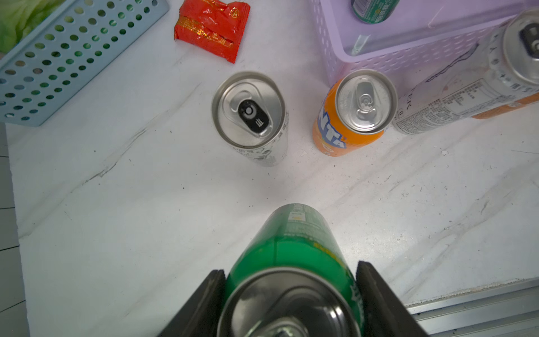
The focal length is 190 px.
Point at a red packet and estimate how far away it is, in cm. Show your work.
Location: (210, 25)
Edge pixels: (179, 15), (243, 34)
Span in pixels = sqrt((243 - 179)^2 + (34 - 15)^2) = 67 px
Actual span: about 9.0 cm
Depth = focal length * actual span / span in pixels = 190 * 9.0 / 67 = 25.5 cm
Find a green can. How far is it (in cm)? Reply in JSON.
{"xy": [373, 11], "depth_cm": 25.3}
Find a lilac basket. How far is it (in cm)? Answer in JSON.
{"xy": [429, 31], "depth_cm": 27.5}
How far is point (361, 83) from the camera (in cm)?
16.3
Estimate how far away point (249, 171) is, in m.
0.275
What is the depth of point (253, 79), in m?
0.136
